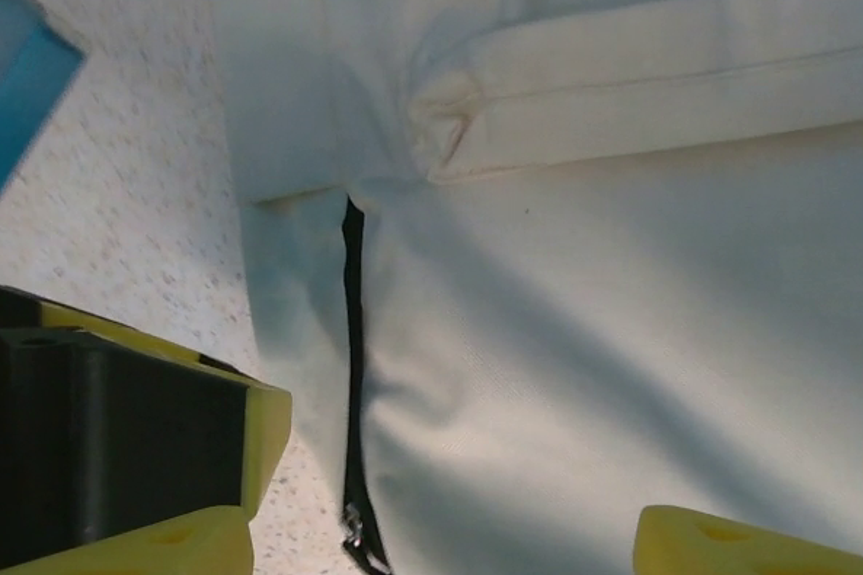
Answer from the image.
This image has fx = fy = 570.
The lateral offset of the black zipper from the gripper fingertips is 0.024 metres left.
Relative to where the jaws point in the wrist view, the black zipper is 0.077 metres down.
